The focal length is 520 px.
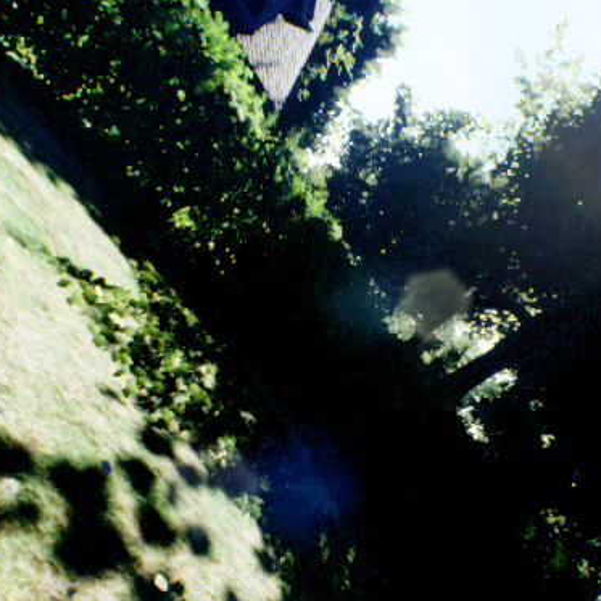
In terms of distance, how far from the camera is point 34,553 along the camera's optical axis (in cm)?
198

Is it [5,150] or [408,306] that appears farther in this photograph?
[408,306]

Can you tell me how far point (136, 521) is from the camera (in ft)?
8.78

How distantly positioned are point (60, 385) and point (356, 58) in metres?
54.8

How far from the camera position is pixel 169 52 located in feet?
22.9

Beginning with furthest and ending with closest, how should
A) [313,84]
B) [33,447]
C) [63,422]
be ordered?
1. [313,84]
2. [63,422]
3. [33,447]

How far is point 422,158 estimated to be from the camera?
61.3m

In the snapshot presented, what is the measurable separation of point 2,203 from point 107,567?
9.36 ft

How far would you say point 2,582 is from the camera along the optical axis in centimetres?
179

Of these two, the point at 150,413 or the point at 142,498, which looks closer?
the point at 142,498

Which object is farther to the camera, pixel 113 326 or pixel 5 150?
pixel 5 150

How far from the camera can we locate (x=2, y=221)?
3824 mm

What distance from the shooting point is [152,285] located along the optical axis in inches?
229

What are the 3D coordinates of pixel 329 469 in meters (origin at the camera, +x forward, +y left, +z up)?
(7.91, -0.46, -2.75)

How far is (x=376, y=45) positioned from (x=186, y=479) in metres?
56.0

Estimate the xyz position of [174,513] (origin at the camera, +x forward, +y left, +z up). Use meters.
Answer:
(3.06, 0.77, -1.32)

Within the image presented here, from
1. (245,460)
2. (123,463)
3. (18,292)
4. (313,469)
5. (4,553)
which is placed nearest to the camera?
(4,553)

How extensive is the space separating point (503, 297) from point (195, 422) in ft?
137

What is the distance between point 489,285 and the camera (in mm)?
38031

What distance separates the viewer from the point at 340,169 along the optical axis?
69.8 m

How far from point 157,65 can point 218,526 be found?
5.73 meters

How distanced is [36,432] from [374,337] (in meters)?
8.38

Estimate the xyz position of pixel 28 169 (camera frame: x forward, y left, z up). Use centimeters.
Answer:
(501, 238, 108)
